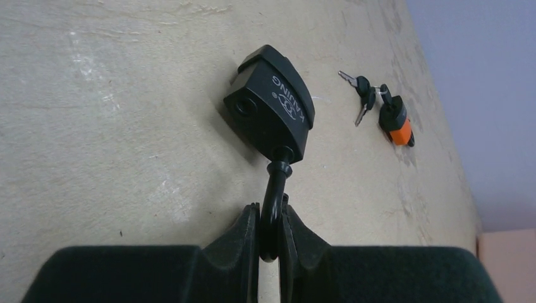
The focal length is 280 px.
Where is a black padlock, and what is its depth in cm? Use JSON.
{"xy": [268, 101], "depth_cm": 14.1}
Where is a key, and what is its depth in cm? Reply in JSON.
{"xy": [359, 82], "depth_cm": 29.2}
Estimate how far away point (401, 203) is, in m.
0.314
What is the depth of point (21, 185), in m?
0.093
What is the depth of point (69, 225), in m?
0.100
